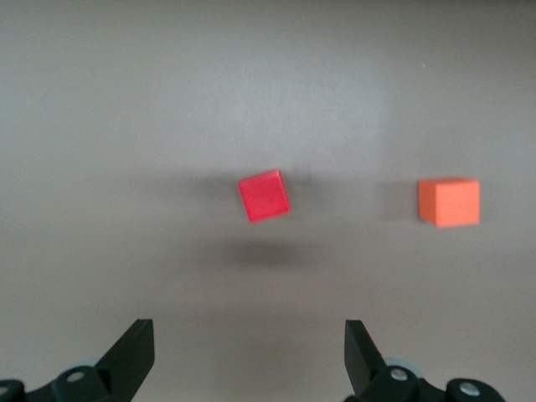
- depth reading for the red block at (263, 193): 0.38 metres
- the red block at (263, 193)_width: 0.05 metres
